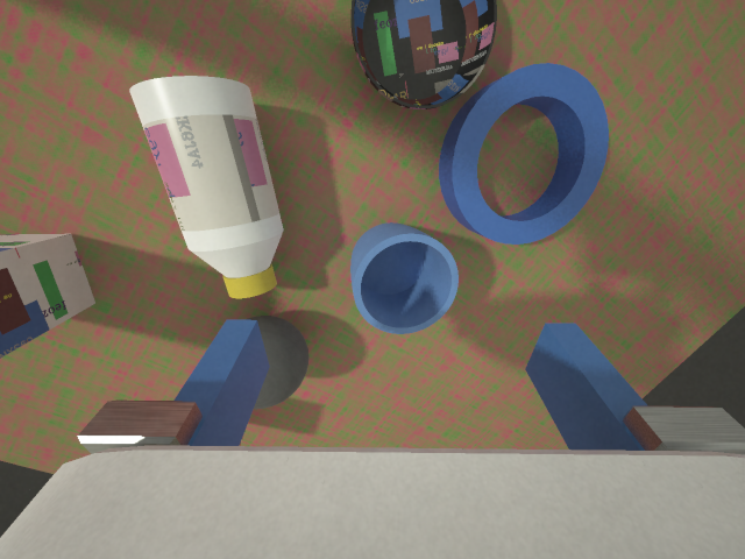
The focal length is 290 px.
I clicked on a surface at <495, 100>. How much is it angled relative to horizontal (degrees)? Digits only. 0
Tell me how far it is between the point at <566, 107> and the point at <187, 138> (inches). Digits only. 8.6
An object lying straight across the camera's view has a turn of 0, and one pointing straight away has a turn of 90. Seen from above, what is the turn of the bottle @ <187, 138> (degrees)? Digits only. 83
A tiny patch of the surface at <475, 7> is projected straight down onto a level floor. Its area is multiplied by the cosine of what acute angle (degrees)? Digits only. 65
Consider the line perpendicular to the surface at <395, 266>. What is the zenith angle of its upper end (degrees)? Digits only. 0
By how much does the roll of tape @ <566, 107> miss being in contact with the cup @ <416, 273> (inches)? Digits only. 1.1
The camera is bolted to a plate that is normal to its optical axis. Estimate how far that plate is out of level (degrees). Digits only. 22
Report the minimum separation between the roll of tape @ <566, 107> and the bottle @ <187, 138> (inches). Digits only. 4.4
